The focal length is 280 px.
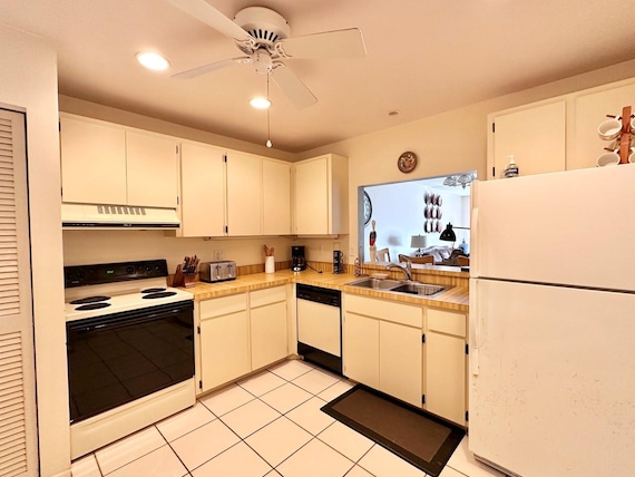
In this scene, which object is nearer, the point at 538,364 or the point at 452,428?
the point at 538,364

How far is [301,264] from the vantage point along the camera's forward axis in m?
3.62

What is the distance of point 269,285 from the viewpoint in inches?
112

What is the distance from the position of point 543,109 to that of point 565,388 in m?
1.65

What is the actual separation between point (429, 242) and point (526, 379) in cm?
496

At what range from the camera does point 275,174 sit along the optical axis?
3275 mm

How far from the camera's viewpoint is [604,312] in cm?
123

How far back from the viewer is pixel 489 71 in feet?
5.95

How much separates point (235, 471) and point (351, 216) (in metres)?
2.45

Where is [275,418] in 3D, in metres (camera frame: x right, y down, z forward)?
(-0.31, 1.37, 2.13)

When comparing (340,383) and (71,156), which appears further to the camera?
(340,383)

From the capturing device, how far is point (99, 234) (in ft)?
7.70

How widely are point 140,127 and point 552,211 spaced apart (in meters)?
3.17

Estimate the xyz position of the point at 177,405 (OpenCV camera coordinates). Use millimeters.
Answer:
(-1079, 1300, 2225)

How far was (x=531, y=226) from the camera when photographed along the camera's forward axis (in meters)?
1.41

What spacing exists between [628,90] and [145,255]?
11.9 ft

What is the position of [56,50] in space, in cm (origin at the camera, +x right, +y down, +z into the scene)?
(-148, -106, 166)

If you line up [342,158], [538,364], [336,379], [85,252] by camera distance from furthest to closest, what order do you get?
[342,158], [336,379], [85,252], [538,364]

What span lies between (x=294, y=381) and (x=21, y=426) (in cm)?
179

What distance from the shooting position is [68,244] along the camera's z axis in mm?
2203

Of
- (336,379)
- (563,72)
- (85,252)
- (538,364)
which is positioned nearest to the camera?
(538,364)

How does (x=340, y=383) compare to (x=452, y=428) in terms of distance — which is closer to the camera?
(x=452, y=428)

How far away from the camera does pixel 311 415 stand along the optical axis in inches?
85.0
